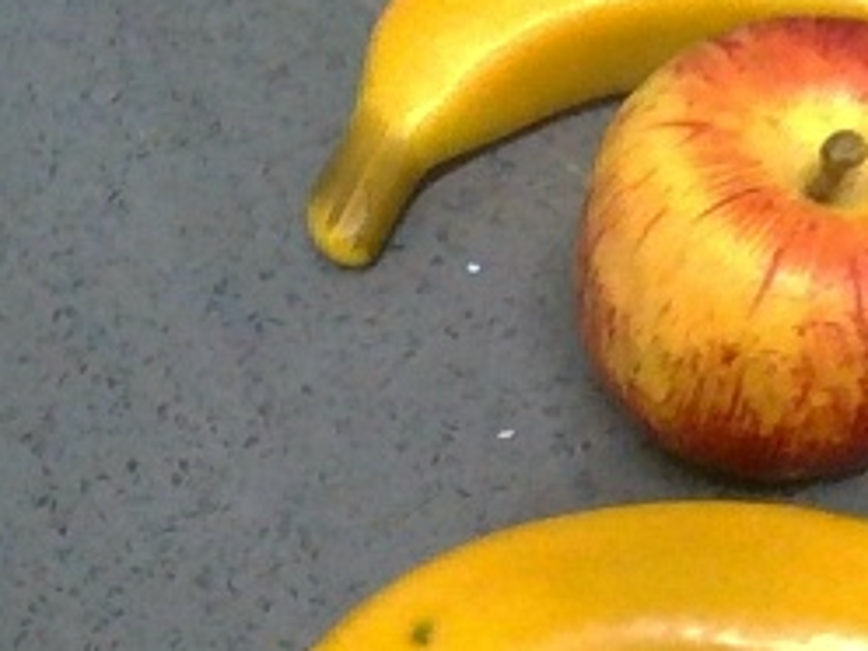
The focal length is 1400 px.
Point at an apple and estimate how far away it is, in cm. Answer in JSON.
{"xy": [813, 201], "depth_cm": 20.7}
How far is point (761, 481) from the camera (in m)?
0.25
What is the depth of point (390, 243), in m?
0.28
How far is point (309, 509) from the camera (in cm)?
25.3
